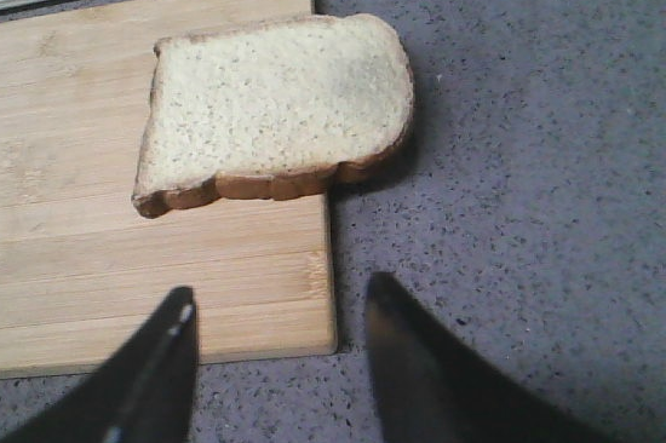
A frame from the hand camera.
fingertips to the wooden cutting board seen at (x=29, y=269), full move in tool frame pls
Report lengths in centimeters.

Left by 12.4 cm, down by 8.1 cm and forward by 15.7 cm

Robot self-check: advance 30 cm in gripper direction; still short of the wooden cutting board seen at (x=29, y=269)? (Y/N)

N

